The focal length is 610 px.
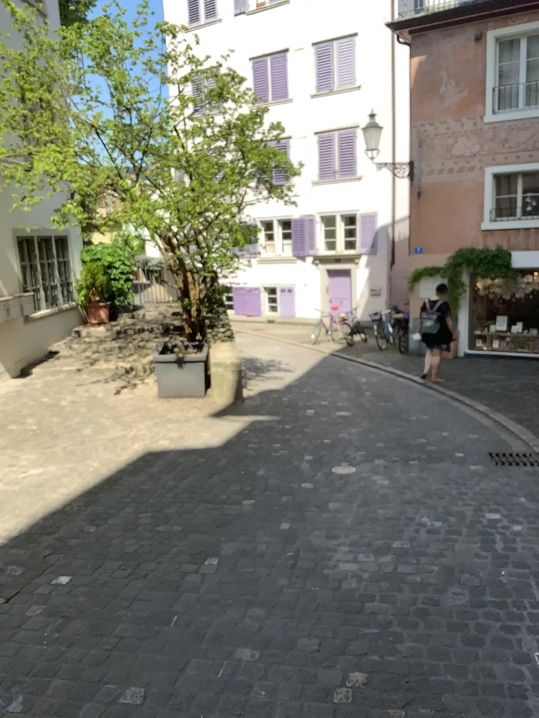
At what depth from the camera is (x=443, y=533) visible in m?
3.55

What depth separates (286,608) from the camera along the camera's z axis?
2787 millimetres

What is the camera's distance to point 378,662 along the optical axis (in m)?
2.35

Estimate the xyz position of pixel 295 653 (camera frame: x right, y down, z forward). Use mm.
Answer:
(97, 1195, 2439)

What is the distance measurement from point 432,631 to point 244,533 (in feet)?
4.60

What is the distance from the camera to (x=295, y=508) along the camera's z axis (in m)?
4.06

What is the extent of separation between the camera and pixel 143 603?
289 cm

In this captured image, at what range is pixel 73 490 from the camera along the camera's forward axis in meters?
4.57

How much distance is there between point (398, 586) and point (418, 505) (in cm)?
114

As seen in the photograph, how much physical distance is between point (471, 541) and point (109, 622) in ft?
6.54

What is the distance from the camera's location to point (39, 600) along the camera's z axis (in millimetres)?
2971

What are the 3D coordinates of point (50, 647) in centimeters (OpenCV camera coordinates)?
(-93, 123, 256)

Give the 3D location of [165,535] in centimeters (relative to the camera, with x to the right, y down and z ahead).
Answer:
(-64, 108, 367)

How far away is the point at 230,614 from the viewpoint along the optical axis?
109 inches

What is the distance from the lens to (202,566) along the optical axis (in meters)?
3.24
